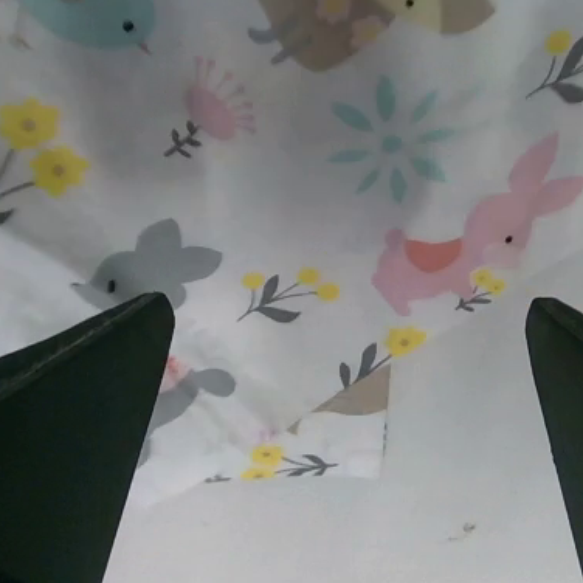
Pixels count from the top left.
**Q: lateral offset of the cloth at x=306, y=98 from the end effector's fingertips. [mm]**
13 left

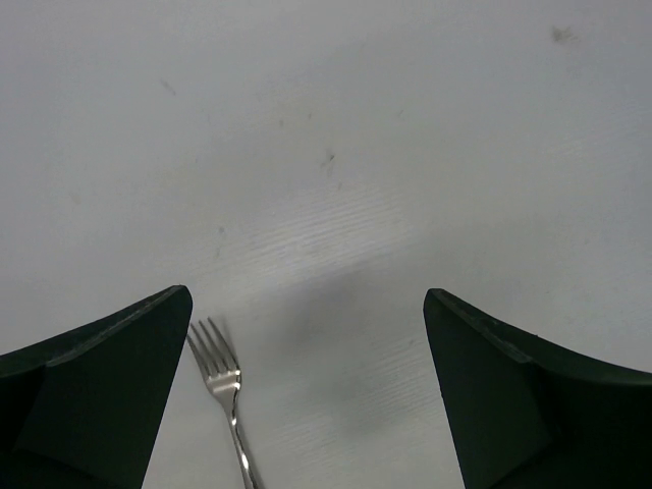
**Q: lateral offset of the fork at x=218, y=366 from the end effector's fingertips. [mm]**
66 left

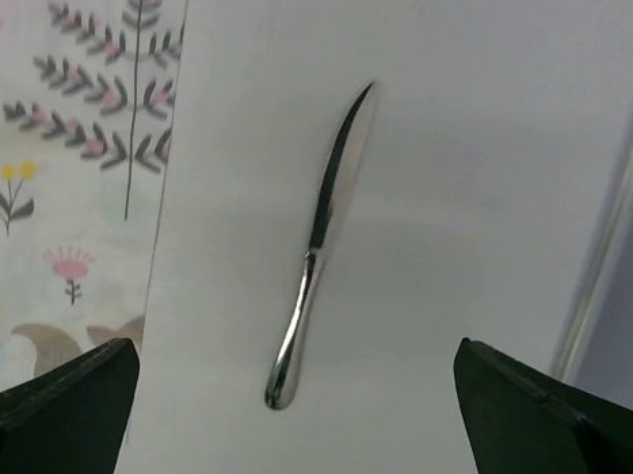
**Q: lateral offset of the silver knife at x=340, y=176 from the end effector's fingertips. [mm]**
24 right

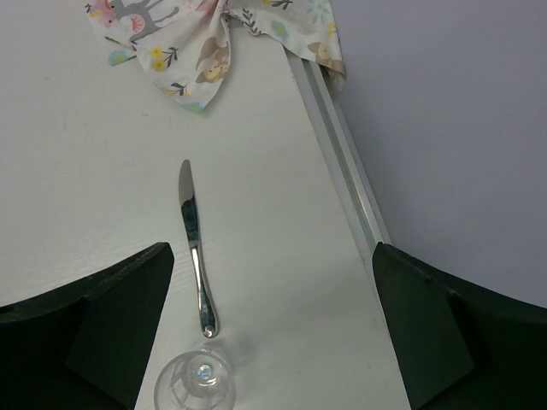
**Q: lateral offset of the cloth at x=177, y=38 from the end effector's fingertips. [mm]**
113 left

